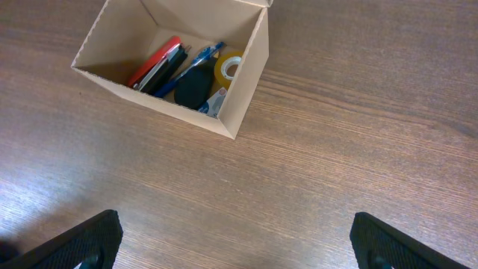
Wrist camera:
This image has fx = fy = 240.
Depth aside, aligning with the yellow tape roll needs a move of 12 mm left and 24 mm up.
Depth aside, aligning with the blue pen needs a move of 41 mm left and 33 mm up.
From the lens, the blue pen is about 356 mm away.
